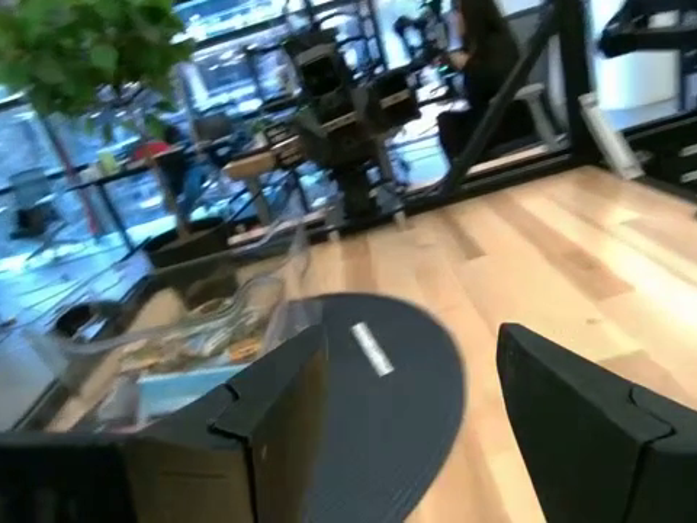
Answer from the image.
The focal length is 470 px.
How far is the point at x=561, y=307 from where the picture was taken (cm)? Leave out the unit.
40.7

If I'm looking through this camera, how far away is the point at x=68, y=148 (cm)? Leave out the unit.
436.7

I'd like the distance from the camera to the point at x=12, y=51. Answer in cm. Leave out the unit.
49.6

